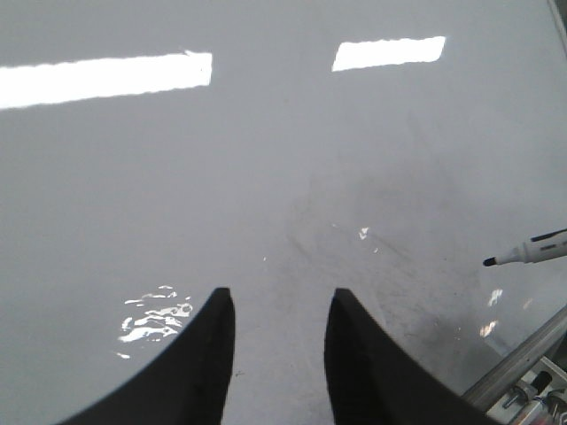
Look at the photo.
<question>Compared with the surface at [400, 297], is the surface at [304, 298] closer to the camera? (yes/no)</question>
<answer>yes</answer>
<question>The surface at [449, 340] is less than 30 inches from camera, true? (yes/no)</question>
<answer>yes</answer>
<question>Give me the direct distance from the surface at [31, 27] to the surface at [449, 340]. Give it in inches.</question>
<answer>13.9 inches</answer>
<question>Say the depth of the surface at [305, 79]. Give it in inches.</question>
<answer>12.9 inches</answer>
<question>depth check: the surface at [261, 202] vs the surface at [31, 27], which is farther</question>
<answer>the surface at [261, 202]</answer>
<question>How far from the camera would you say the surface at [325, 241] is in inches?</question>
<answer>12.0 inches</answer>
